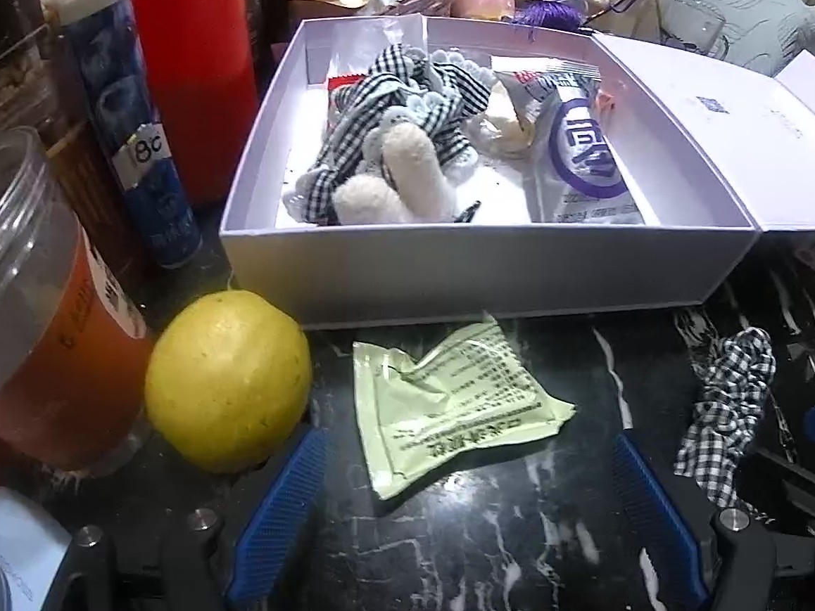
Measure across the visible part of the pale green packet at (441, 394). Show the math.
Real size ≈ 6.3 cm
Endpoints: (358, 427), (521, 363)
Apparent size = √((521 − 358)² + (427 − 363)²) = 175 px
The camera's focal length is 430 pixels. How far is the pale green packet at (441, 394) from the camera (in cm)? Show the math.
Distance = focal length × real size ÷ apparent size = 430 × 6.3 ÷ 175 = 15.5 cm
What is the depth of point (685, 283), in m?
0.189
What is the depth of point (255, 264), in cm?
13.3
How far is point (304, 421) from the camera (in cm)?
15.1
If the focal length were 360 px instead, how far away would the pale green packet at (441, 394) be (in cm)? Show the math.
Distance = focal length × real size ÷ apparent size = 360 × 6.3 ÷ 175 = 13.0 cm
